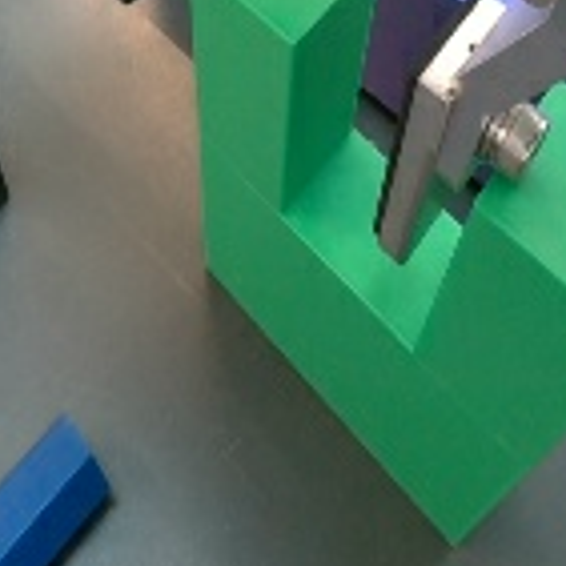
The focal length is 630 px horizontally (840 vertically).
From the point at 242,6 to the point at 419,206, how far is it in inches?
1.85

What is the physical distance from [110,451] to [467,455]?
101 mm

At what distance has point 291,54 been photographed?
0.123m

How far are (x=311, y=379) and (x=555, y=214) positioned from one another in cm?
10.1

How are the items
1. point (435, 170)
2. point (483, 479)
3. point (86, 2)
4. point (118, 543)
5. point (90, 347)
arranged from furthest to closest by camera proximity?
point (86, 2), point (90, 347), point (118, 543), point (483, 479), point (435, 170)

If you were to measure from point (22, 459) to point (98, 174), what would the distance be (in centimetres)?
8.8

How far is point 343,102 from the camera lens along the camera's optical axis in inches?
6.07

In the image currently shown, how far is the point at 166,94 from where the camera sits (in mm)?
243

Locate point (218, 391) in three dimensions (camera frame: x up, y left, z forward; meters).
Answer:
(-0.025, 0.020, 0.199)

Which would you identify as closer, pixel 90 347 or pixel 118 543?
pixel 118 543

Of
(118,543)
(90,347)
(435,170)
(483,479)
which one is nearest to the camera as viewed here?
(435,170)

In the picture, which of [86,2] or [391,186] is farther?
[86,2]

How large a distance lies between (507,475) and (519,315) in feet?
0.139

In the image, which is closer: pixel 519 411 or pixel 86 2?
pixel 519 411

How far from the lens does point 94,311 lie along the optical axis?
8.08 inches

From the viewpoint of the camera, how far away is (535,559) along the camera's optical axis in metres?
0.188

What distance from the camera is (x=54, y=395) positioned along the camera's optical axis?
19.3 centimetres

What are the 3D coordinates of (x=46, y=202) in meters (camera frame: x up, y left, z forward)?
(0.022, 0.086, 0.219)

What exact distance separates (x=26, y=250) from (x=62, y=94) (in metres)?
0.055

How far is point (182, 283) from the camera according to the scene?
212 millimetres

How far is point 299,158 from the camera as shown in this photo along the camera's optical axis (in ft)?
0.492

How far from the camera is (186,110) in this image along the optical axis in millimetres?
240

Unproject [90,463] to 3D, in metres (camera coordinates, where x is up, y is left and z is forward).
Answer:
(-0.036, 0.052, 0.168)
